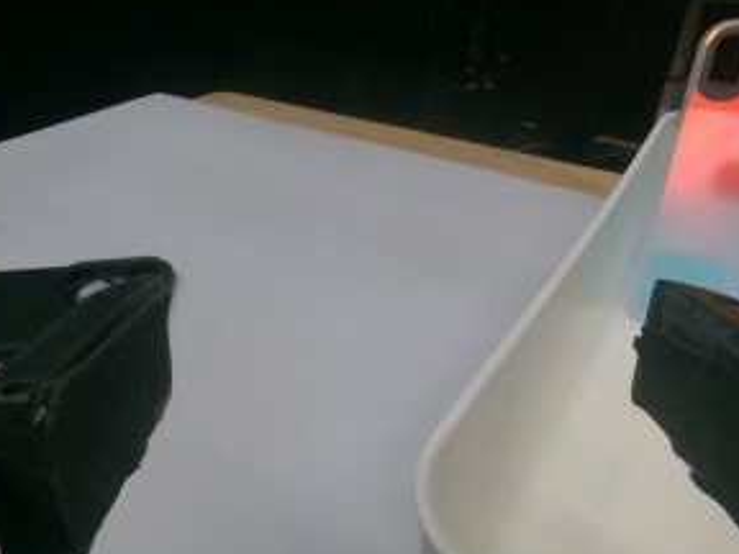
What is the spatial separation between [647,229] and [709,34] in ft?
0.309

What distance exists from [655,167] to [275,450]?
0.726 ft

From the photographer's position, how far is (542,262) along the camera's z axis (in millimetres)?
345

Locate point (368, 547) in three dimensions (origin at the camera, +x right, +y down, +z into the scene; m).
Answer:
(-0.001, 0.095, 0.195)

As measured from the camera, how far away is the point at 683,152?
0.906ft

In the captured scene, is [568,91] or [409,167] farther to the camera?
[568,91]

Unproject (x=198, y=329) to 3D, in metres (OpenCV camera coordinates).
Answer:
(-0.092, 0.028, 0.295)

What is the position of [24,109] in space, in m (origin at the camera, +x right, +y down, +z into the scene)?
(-0.693, -0.337, 1.079)

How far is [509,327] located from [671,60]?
160.3 centimetres

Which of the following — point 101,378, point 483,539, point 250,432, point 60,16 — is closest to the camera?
point 101,378

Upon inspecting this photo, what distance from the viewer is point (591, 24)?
159.3 centimetres

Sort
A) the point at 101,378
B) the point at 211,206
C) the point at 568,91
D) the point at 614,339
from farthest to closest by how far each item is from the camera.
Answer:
1. the point at 568,91
2. the point at 211,206
3. the point at 614,339
4. the point at 101,378

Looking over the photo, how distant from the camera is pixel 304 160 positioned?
485 mm

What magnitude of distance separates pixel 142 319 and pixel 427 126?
5.260ft

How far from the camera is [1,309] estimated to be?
29.4 cm

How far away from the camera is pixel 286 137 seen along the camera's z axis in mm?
533

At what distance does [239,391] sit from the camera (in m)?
0.257

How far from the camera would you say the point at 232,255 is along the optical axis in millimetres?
358

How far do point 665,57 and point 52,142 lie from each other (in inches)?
63.17

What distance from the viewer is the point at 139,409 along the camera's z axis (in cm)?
8.5

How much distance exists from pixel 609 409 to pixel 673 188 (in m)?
0.118

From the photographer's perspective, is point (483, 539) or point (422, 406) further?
point (422, 406)

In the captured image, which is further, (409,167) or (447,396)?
(409,167)
